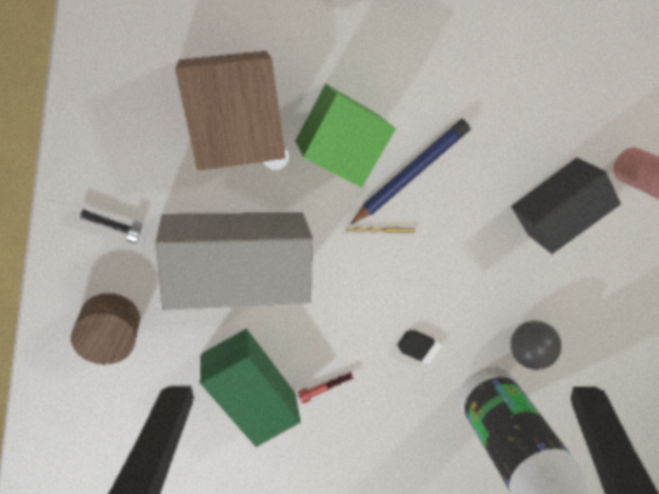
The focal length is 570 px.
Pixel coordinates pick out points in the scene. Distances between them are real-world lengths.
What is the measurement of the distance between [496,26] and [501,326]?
24.4 cm

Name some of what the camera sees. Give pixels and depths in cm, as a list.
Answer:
- block (232, 108): 34.0 cm
- marker (412, 169): 40.9 cm
- bolt (115, 225): 38.9 cm

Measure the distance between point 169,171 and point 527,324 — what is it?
310 mm

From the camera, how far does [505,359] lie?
1.669 ft

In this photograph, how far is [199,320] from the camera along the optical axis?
439mm

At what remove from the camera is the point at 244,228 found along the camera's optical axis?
382 millimetres

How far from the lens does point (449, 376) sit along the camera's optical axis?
1.657 ft

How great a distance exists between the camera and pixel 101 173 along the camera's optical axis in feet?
1.260

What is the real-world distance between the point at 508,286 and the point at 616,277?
0.341 ft

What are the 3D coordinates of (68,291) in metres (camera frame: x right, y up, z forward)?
(-0.183, -0.032, 0.412)

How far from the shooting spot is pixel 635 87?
1.394 feet

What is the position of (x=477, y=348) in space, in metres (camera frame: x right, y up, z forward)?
(0.131, -0.091, 0.498)

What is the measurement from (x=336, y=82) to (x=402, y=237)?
0.413 feet

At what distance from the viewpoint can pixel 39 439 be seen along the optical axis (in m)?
0.456

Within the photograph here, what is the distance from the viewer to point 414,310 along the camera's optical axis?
1.542ft
